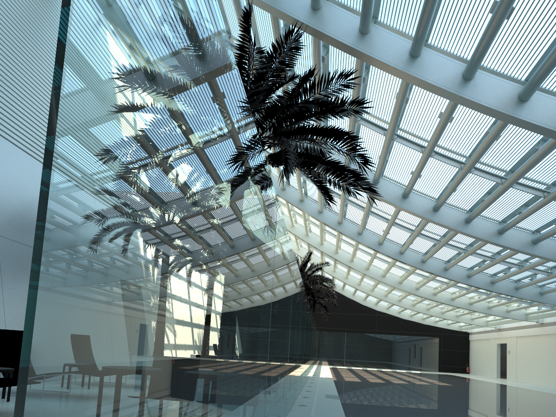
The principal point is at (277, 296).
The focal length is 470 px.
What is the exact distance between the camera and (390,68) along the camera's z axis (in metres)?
8.04

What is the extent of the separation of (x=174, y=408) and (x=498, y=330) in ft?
108

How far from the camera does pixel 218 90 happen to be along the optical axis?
2244 mm

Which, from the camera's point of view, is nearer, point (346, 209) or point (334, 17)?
point (334, 17)

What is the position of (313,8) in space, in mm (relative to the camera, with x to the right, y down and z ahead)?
(608, -4999, 8212)

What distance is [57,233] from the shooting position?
38.4 inches

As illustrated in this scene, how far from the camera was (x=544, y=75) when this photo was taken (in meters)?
6.96

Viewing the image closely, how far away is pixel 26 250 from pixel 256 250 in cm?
971

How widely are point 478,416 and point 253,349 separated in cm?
750

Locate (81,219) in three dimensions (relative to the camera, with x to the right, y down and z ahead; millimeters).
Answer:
(-443, -173, 1066)

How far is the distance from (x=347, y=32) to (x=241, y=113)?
6.46 metres

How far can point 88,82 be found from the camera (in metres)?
1.07

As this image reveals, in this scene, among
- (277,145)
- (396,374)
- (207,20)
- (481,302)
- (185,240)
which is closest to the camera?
(185,240)

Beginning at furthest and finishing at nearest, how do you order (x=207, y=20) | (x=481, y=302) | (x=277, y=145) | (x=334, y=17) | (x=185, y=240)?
(x=481, y=302) > (x=277, y=145) > (x=334, y=17) > (x=207, y=20) > (x=185, y=240)

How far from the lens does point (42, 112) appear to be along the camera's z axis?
1322 cm

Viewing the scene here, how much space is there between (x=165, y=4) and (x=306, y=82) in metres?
5.86

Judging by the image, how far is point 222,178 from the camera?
242 centimetres

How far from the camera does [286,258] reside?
6.41 m

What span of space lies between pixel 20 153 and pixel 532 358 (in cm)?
2568

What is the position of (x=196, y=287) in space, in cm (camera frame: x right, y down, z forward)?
(-35, -4, 204)

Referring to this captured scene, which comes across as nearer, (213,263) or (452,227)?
(213,263)

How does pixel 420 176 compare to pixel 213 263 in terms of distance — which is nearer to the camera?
pixel 213 263

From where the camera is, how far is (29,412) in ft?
2.99
